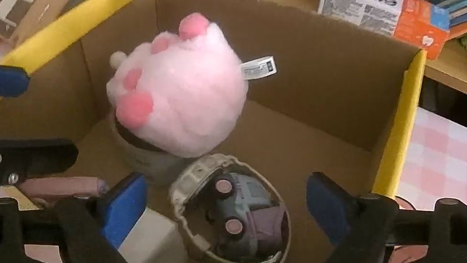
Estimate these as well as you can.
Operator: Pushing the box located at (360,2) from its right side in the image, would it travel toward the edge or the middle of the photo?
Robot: the middle
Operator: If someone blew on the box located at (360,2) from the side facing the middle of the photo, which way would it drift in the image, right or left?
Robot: right
